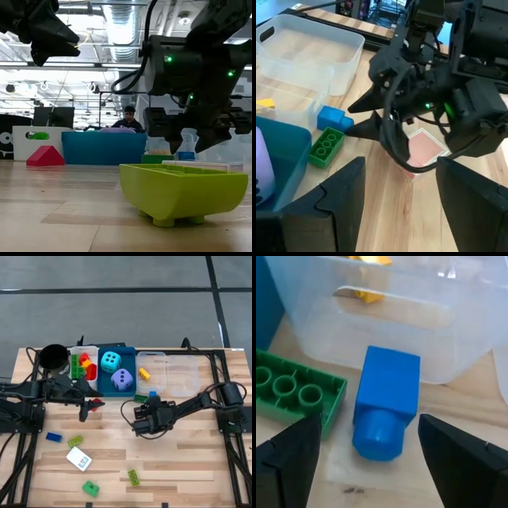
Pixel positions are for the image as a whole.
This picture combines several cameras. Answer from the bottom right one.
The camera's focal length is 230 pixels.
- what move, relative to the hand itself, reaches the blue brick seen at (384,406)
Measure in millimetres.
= 7 to the right, then 5 up, then 6 forward
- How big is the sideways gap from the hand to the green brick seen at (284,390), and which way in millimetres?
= 49 to the left
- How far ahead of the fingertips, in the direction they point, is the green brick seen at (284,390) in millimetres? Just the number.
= 28
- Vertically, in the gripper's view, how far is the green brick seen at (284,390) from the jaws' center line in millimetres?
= 5 up
